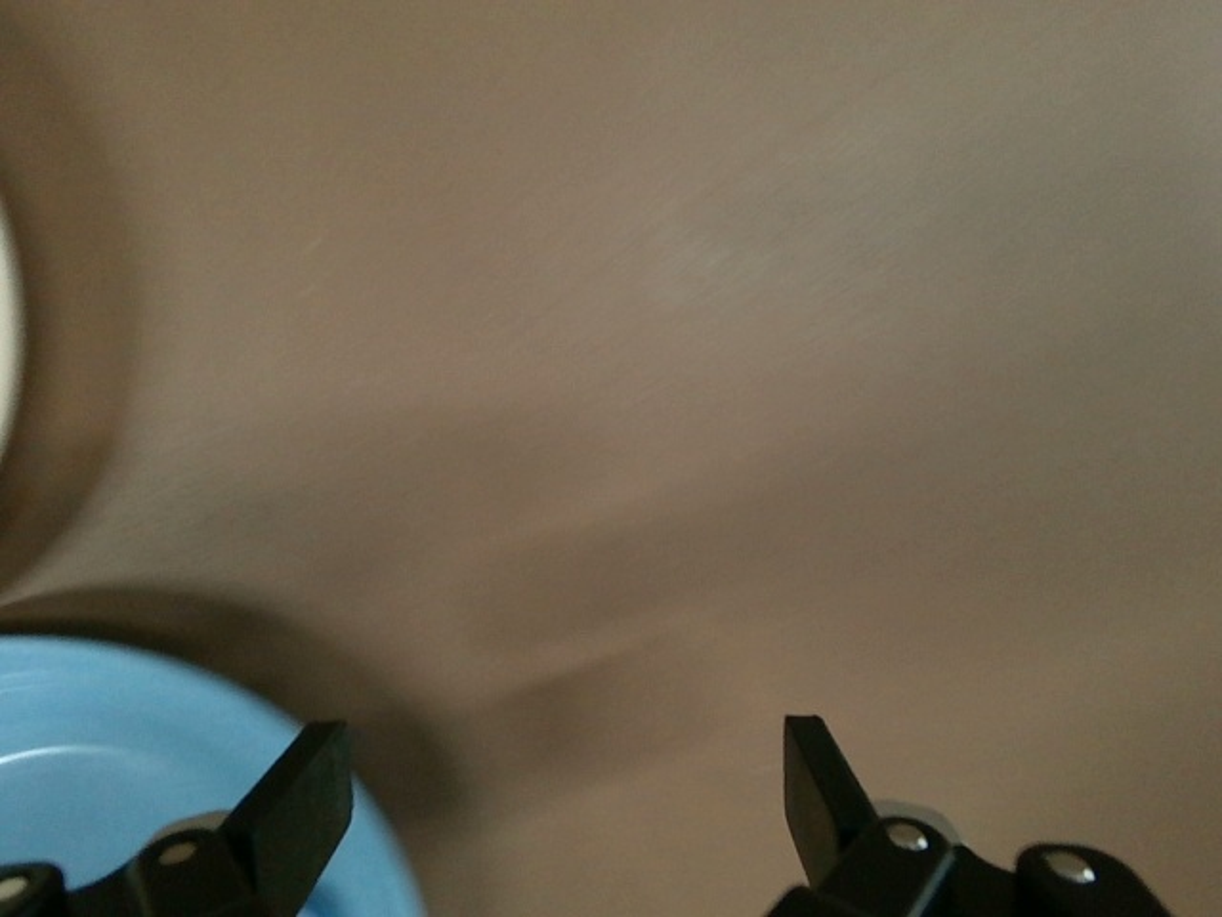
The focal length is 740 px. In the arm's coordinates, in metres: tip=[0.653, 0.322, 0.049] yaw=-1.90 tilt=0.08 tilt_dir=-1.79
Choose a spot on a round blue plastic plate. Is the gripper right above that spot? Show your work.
Round blue plastic plate: at (125, 744)
Spot straight below the gripper: (561, 647)
Offset right in the image ≈ -0.119 m
Offset up in the image ≈ -0.019 m
Image right, in the arm's axes = (cos(yaw), sin(yaw)) = (cos(-1.90), sin(-1.90)) = (-0.323, -0.946)
Image up, in the arm's axes = (-sin(yaw), cos(yaw)) = (0.946, -0.323)
Move = offset right × image right + offset up × image up = -0.119 × (-0.323, -0.946) + (-0.019) × (0.946, -0.323) = (0.020, 0.119) m
Goal = tip + move = (0.653, 0.322) + (0.020, 0.119) = (0.673, 0.441) m
Distance to move = √(0.020² + 0.119²) = 0.121 m
Lined up (within 0.02 m)? 0.121 ≥ 0.02, so no
